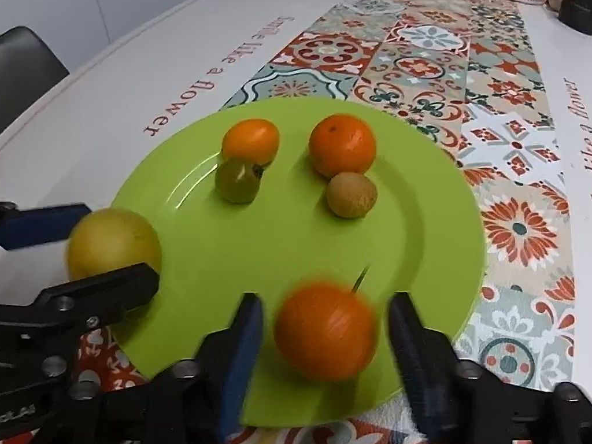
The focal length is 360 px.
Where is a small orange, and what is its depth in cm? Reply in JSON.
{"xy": [251, 140], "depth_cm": 21.4}
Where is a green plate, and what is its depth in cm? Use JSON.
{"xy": [421, 240], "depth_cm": 18.8}
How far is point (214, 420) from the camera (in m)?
0.064
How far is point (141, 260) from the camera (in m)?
0.138
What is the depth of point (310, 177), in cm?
22.7
